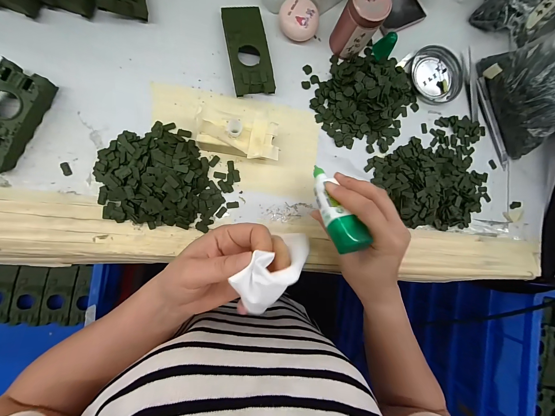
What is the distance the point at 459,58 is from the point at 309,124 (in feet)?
0.805

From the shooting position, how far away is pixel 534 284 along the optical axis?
35.6cm

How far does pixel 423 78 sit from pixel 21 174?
0.497 meters

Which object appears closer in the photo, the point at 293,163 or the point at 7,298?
the point at 293,163

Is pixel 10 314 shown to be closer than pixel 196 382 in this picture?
No

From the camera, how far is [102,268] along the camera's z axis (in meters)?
0.399

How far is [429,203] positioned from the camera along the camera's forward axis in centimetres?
30.0

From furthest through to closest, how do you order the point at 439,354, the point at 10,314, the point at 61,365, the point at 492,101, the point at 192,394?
the point at 439,354 → the point at 10,314 → the point at 492,101 → the point at 61,365 → the point at 192,394

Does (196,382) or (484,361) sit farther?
(484,361)

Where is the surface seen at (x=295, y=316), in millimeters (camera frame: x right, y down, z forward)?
(23, 143, 313)

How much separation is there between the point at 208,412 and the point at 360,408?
0.120 meters

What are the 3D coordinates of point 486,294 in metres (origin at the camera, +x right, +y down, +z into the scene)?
(0.373, 0.153, 0.422)

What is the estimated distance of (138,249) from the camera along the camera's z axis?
0.258 metres

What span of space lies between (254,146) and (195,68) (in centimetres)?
12.7

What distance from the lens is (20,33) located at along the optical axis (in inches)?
9.85

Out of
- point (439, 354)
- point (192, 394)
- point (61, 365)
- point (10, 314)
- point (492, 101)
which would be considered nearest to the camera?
point (192, 394)

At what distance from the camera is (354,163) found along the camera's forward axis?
0.305 metres

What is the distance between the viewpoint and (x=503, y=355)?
1.283ft

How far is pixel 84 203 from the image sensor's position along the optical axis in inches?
9.88

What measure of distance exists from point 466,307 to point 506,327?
0.066 m

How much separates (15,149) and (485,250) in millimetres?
565

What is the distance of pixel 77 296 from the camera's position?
43.1 centimetres

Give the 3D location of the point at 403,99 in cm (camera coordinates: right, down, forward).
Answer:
(17.0, -14.6, 31.7)
